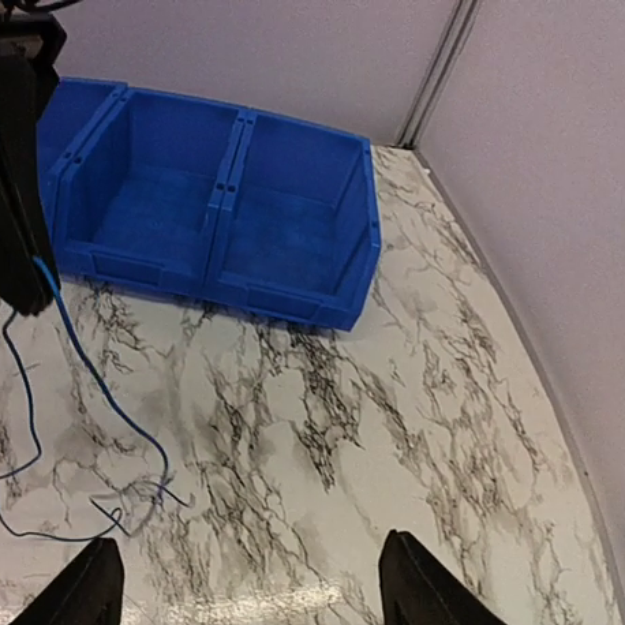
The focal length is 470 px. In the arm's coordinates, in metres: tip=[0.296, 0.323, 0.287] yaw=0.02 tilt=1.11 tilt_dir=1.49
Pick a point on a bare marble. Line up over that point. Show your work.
Bare marble: at (313, 442)
Spot straight below the gripper: (181, 609)
Gap right in the picture ≈ 0.113 m
Gap up in the picture ≈ 0.149 m
Picture right, in the arm's axes = (cos(yaw), sin(yaw)) = (cos(0.02), sin(0.02)) = (1.000, 0.020)
Picture up, in the arm's axes = (-sin(yaw), cos(yaw)) = (-0.020, 1.000)
Move = gap right × picture right + gap up × picture up = 0.113 × (1.000, 0.020) + 0.149 × (-0.020, 1.000) = (0.110, 0.151) m
New position = tip + move = (0.296, 0.323) + (0.110, 0.151) = (0.406, 0.474) m
Distance to move = √(0.110² + 0.151²) = 0.187 m
Lined up before moving (within 0.02 m)? 0.187 ≥ 0.02, so no
